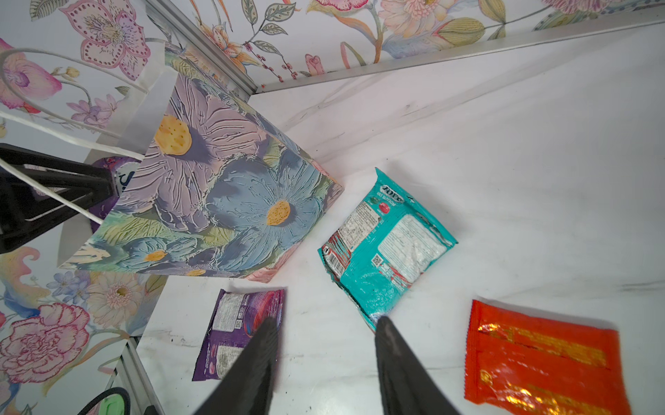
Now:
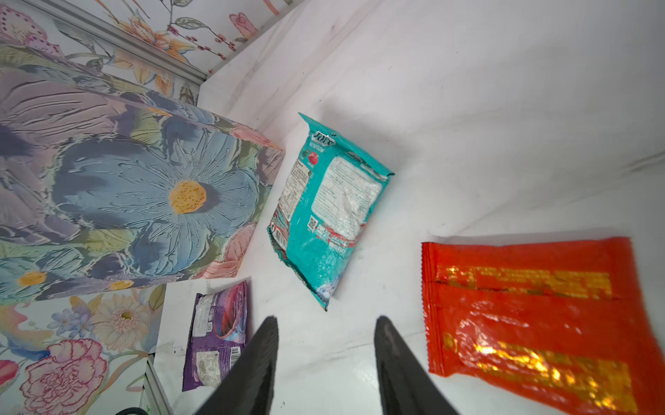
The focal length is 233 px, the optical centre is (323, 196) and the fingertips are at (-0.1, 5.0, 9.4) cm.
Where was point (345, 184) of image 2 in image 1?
[416, 239]
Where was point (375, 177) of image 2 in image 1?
[441, 241]
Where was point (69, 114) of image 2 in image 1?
[236, 136]
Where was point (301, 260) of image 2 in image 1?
[358, 287]
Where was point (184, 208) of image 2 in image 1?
[272, 221]
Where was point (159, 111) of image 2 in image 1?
[281, 141]
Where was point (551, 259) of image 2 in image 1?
[569, 334]
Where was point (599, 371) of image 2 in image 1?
[593, 413]
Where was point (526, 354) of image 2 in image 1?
[545, 395]
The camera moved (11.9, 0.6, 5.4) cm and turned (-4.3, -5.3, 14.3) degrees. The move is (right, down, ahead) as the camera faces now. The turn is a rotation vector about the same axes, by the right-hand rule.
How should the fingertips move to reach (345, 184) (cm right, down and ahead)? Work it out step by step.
Same point in image 1: (416, 239)
Lens distortion: small
Corrected for the turn = (416, 239) rotated by (4.3, 5.3, -14.3) degrees = (447, 195)
Shift in x = 447 - 345 = 102 px
Pixels from centre = 447 - 323 = 124 px
Depth = (focal length * move right - pixels from centre * move ahead) / shift = (233 * 11.9 - 124 * 5.4) / 102 = (2772.7 - 669.6) / 102 = 2103.1 / 102 = 20.6 cm
Right of the camera = (x - centre x) * depth / focal length = (345 - 323) * 20.6 / 233 = 1.9 cm
Down from the camera = (y - centre y) * depth / focal length = (184 - 196) * 20.6 / 233 = -1.1 cm
From the fingertips = (right, down, depth) - fingertips = (1.9, -1.1, 20.6) - (-0.1, 5.0, 9.4) = (2.0, -6.1, 11.2) cm
Is that point where the fingertips would close? no
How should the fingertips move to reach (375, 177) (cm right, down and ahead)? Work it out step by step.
Same point in image 1: (441, 241)
Lens distortion: small
Corrected for the turn = (441, 241) rotated by (4.3, 5.3, -14.3) degrees = (474, 191)
Shift in x = 474 - 375 = 99 px
Pixels from centre = 474 - 323 = 151 px
Depth = (focal length * move right - pixels from centre * move ahead) / shift = (233 * 11.9 - 151 * 5.4) / 99 = (2772.7 - 815.4) / 99 = 1957.3 / 99 = 19.8 cm
Right of the camera = (x - centre x) * depth / focal length = (375 - 323) * 19.8 / 233 = 4.4 cm
Down from the camera = (y - centre y) * depth / focal length = (177 - 196) * 19.8 / 233 = -1.6 cm
From the fingertips = (right, down, depth) - fingertips = (4.4, -1.6, 19.8) - (-0.1, 5.0, 9.4) = (4.5, -6.6, 10.4) cm
Is that point where the fingertips would close? no
